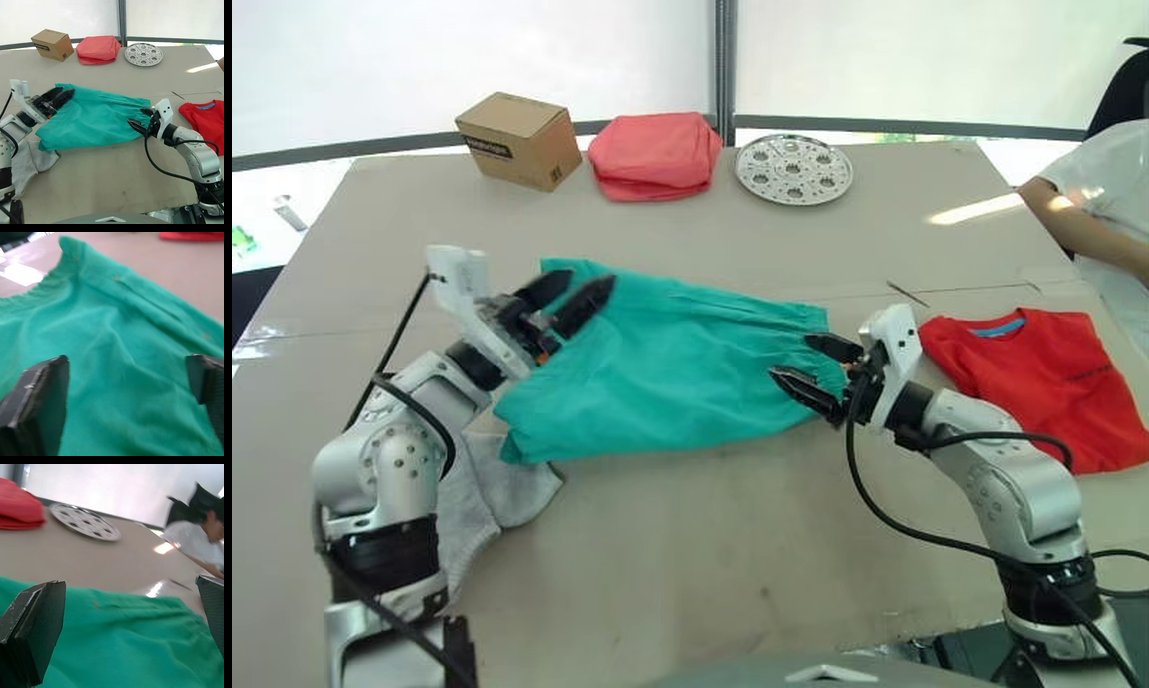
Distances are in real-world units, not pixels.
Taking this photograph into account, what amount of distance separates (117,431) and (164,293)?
0.481 ft

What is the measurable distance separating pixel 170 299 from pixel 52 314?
0.454ft

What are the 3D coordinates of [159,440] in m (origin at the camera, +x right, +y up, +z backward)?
(0.031, -0.062, -0.131)

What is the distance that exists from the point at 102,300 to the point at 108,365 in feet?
0.331

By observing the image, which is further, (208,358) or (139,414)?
(139,414)

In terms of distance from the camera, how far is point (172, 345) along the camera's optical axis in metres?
0.177

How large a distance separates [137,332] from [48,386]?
0.460ft

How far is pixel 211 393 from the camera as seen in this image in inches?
3.22

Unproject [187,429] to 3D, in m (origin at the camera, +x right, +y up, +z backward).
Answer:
(0.048, -0.054, -0.129)

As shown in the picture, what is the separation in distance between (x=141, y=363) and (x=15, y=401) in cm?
12.5

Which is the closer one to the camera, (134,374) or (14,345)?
(134,374)

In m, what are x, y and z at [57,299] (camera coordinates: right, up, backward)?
(-0.073, 0.059, -0.268)

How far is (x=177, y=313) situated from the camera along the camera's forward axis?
0.197 metres

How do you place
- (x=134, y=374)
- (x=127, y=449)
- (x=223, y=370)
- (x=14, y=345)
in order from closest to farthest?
(x=223, y=370)
(x=127, y=449)
(x=134, y=374)
(x=14, y=345)

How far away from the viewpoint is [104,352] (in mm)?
186

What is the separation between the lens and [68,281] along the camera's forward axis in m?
0.293

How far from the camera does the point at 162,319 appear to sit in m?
0.192

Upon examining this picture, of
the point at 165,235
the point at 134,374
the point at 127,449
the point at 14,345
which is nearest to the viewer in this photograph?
the point at 127,449

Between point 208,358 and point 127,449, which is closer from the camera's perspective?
point 208,358

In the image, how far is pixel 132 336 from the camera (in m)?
0.198

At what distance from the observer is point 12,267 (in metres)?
0.498

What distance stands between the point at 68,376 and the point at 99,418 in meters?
0.068

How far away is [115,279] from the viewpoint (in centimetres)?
24.2
